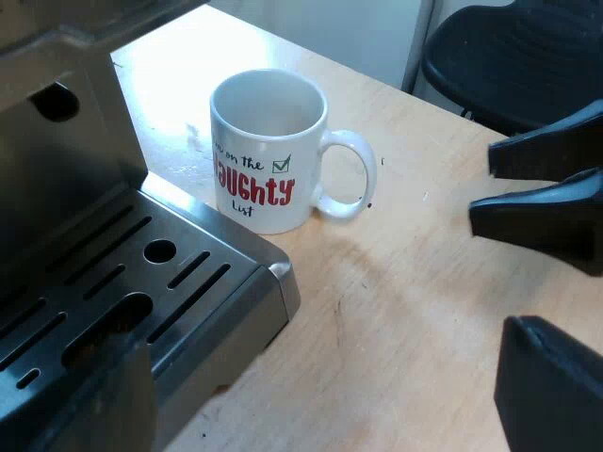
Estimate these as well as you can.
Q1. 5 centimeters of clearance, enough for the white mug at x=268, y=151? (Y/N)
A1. N

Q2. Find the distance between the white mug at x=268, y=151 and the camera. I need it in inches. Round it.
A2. about 15 inches

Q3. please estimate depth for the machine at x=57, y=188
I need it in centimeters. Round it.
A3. about 33 centimeters

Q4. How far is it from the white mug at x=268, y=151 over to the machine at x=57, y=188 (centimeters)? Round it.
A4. about 13 centimeters

